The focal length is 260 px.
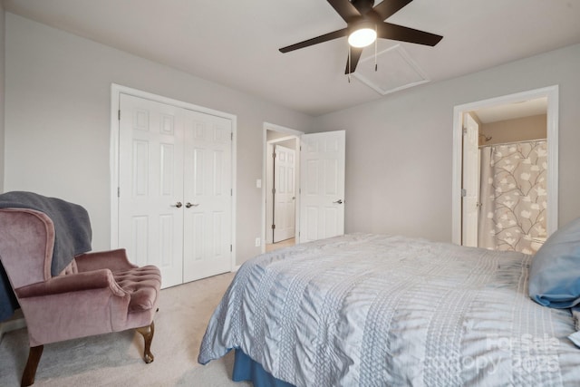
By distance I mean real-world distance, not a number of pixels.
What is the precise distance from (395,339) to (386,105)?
3.43 metres

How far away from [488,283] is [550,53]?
8.91ft

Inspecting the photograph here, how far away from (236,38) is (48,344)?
2744 mm

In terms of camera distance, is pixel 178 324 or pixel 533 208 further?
pixel 533 208

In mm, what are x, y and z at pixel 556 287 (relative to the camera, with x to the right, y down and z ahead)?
(891, 315, 866)

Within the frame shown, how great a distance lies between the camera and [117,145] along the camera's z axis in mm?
2512

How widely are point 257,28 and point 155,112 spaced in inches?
55.4

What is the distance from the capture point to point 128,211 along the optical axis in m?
2.59

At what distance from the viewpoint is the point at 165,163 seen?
9.31 ft

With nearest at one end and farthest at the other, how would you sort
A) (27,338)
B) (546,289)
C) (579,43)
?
(546,289) → (27,338) → (579,43)

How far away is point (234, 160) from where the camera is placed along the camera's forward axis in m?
3.45

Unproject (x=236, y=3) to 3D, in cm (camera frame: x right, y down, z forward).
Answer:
(-39, -138, 188)

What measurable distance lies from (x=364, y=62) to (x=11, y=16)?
9.98ft

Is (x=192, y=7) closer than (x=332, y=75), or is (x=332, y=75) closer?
(x=192, y=7)

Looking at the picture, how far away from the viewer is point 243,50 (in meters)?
2.51

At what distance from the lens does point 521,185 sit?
375 centimetres

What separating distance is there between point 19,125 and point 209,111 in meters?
1.69

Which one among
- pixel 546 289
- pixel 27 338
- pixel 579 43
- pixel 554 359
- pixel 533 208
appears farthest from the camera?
pixel 533 208

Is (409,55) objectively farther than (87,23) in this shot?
Yes

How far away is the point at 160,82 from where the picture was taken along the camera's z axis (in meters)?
2.81

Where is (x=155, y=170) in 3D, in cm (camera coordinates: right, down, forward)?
(-144, -24, 277)

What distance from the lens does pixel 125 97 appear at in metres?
2.57

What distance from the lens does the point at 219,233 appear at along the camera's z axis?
3.35 m
